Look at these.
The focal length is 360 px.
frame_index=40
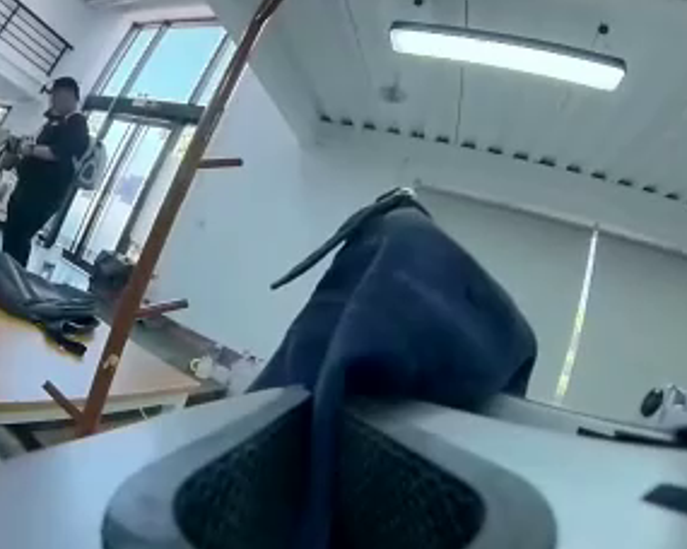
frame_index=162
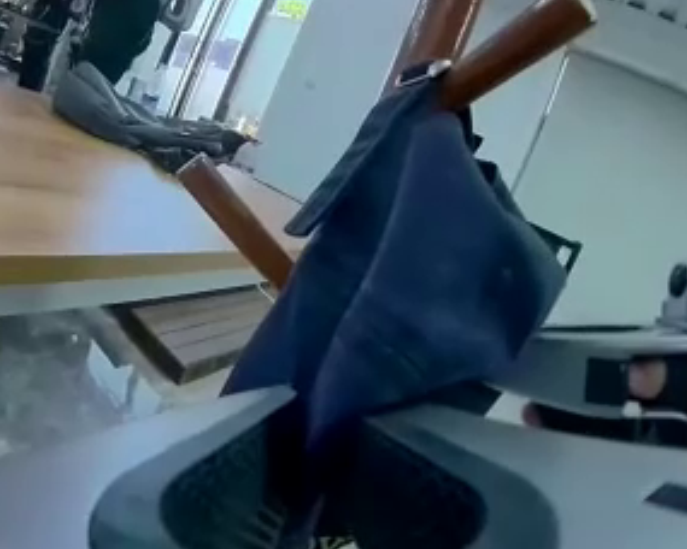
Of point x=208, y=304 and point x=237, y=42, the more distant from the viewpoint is point x=237, y=42.
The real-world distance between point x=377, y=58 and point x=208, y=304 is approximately 2.56 m.
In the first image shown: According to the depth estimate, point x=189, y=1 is 4.58 m from the camera.
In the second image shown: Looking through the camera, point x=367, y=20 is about 2.82 m away.
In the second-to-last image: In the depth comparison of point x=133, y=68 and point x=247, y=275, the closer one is point x=247, y=275.
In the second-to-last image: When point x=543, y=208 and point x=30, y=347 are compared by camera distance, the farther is point x=543, y=208.
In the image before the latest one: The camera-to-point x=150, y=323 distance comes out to 3.65 m.
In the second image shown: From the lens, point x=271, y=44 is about 3.65 m away.
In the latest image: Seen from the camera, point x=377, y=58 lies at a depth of 2.86 m.
